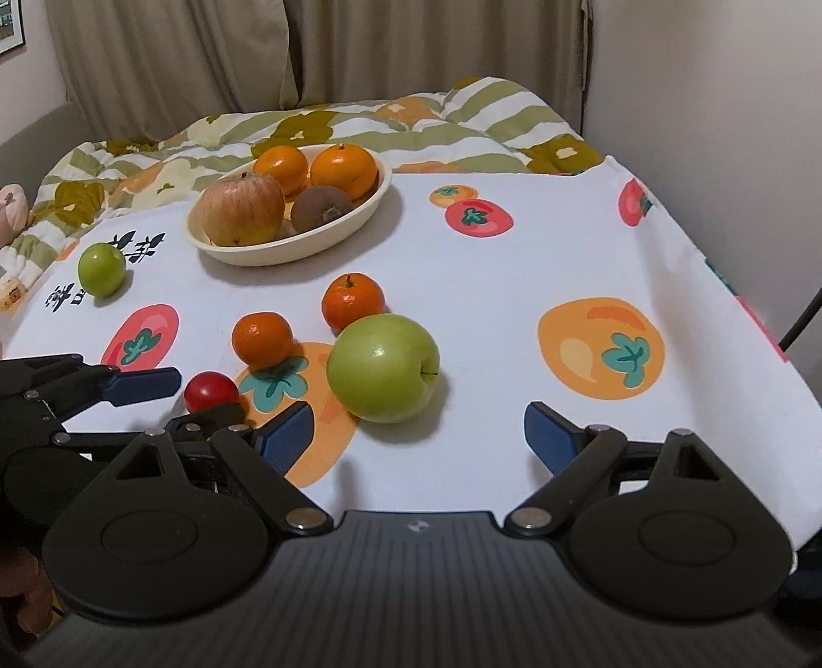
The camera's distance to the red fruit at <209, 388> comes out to 0.185 metres.
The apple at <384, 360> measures 0.052 metres across.
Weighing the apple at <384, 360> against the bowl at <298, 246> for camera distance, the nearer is the apple.
